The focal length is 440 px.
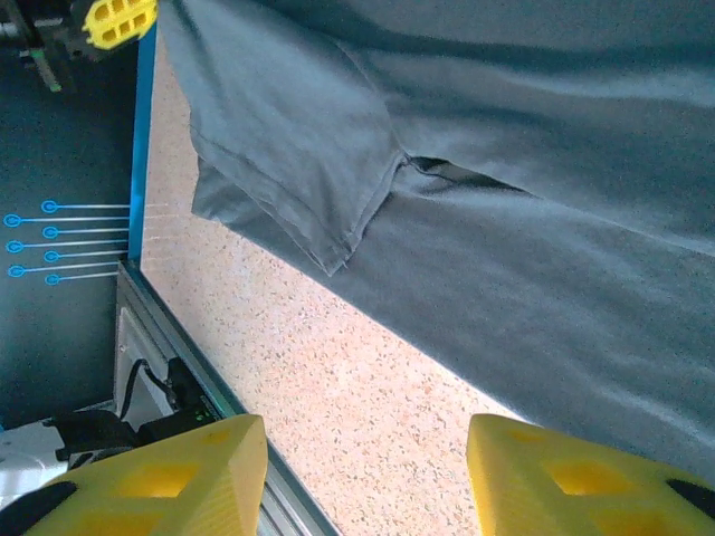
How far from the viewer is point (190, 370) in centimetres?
49.9

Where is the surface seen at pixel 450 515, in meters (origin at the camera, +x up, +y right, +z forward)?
(-0.145, 0.055, 0.260)

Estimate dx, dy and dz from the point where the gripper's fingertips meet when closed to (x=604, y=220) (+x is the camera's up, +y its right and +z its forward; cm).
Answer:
(5.6, 9.8, 8.3)

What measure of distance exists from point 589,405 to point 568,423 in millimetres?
15

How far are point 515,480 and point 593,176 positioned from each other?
0.149 metres

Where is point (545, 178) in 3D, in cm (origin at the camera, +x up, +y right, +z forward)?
(4.2, 8.2, 19.2)

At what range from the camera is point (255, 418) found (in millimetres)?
88

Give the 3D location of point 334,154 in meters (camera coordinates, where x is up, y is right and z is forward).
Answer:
(0.078, -0.016, 0.290)

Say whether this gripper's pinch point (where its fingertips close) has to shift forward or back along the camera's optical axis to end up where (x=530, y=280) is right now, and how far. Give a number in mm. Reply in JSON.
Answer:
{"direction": "forward", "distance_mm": 110}

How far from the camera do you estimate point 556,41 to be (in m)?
0.180

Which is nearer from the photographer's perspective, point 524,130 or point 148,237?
point 524,130

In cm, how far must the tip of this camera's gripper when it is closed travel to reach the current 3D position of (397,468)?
21.7

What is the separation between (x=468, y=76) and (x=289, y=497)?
35.1 centimetres

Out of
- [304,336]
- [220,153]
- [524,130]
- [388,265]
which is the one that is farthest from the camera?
[220,153]

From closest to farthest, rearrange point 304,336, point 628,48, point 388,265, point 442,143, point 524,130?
1. point 628,48
2. point 524,130
3. point 442,143
4. point 388,265
5. point 304,336

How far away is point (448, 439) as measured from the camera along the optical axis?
25.4cm

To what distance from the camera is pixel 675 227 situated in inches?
6.29

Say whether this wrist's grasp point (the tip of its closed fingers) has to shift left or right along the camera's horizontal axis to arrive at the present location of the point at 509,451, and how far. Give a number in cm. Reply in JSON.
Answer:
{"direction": "right", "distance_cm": 2.3}

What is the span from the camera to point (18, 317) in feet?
1.973

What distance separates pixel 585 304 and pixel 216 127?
318mm

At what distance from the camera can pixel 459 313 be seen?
233mm

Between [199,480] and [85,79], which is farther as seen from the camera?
[85,79]

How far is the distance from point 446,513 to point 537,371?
118 mm

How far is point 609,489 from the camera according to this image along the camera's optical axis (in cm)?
6.7

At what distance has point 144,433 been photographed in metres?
0.437

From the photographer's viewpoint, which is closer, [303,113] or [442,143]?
[442,143]

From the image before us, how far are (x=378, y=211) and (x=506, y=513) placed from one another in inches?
8.36
